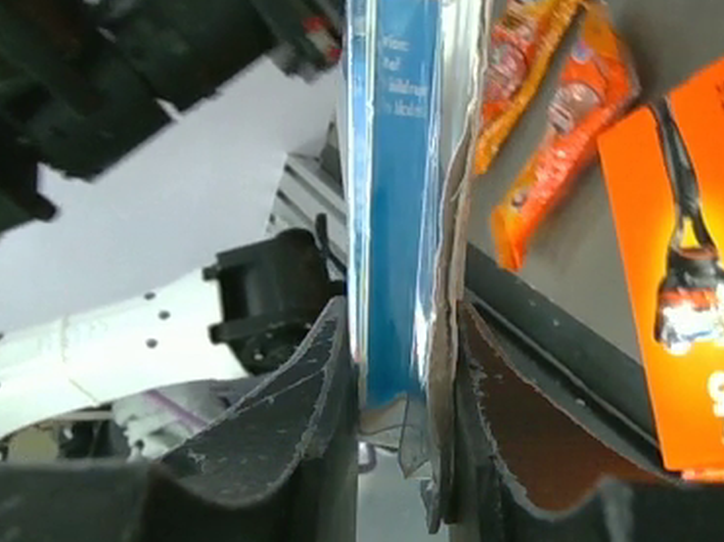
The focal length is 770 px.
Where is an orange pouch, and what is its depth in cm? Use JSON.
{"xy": [595, 89], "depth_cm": 41.5}
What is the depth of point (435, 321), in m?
0.113
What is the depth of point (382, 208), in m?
0.109
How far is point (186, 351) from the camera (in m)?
0.478
